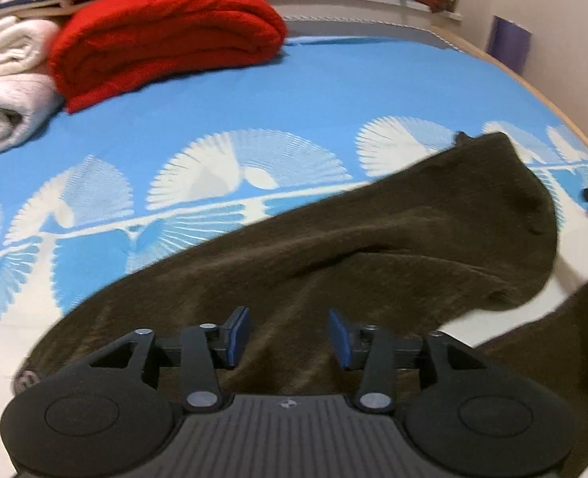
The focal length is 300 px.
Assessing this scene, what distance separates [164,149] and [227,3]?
35.7 centimetres

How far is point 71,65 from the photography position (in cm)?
42.5

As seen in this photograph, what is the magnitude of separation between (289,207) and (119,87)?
1.784 ft

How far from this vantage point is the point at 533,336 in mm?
226

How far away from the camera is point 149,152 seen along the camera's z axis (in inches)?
16.64

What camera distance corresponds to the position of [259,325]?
250 millimetres

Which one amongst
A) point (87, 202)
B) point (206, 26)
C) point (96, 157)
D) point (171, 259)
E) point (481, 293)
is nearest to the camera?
point (481, 293)

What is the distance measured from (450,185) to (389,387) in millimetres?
336

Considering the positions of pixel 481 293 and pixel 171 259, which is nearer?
pixel 481 293

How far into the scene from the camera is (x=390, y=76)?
0.612m

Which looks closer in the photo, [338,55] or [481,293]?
[481,293]

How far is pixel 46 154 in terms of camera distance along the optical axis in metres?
0.438

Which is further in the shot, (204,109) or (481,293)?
(204,109)

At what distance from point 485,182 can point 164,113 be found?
1.834 ft

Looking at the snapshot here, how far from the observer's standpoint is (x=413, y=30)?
0.969 m

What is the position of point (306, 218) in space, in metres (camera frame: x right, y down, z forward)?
(0.014, -0.023, 0.338)

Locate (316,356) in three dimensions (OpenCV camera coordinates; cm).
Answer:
(1.9, 9.5, 22.6)

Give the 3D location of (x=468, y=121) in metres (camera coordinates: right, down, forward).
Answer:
(0.377, -0.254, 0.517)

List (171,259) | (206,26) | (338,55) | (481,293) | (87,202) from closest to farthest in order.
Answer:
(481,293) < (171,259) < (87,202) < (206,26) < (338,55)

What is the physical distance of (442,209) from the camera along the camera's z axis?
13.21 inches

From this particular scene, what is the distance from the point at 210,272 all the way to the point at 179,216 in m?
0.106

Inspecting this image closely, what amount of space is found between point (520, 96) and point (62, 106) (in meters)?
1.357

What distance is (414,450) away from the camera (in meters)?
0.043
